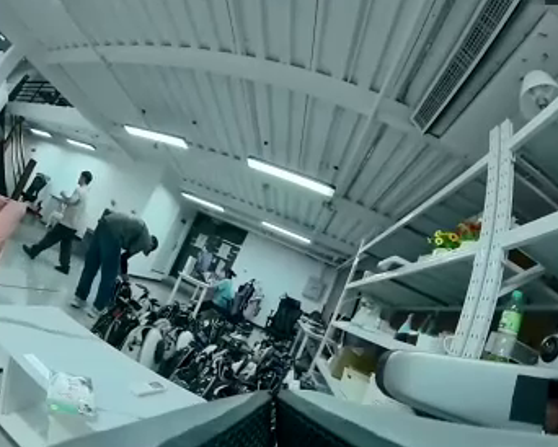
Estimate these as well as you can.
Need depth of pixel [123, 227] from the camera. Use feet. 7.6 feet.
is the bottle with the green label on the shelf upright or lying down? It's standing upright.
How far does pixel [234, 317] sit from the spot at [67, 392] in feet? 12.1 feet.
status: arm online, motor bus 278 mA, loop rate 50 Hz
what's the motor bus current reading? The motor bus current is 278 mA.
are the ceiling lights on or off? The ceiling lights are on.
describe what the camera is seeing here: A tilted wide-angle view of a workshop-like room with a big cluster of black and white equipment on the floor, a few people around it, a white table on the left and metal shelving on the right.
